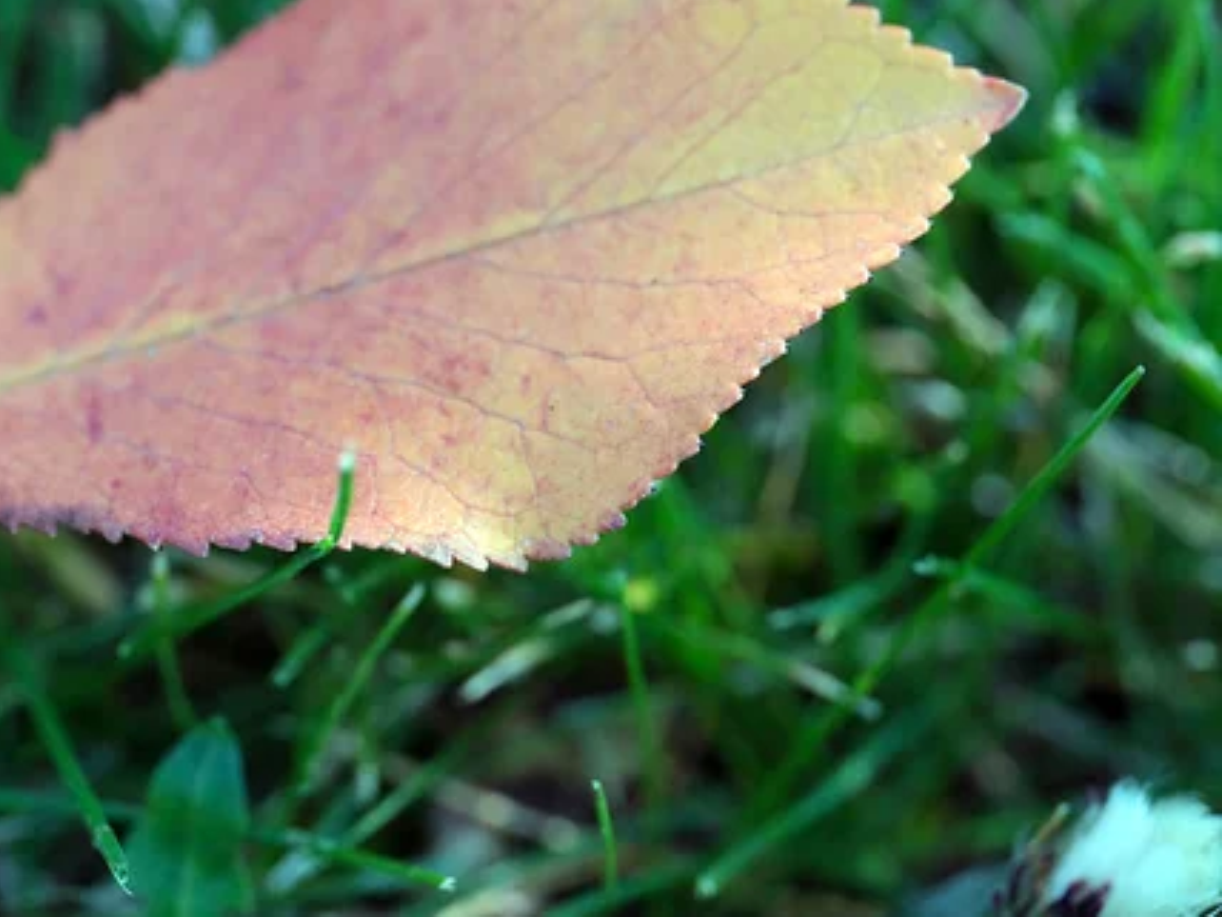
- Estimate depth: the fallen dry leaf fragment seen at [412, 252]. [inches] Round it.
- Approx. 5 inches.
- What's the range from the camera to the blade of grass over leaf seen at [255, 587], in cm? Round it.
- Approx. 13 centimetres.
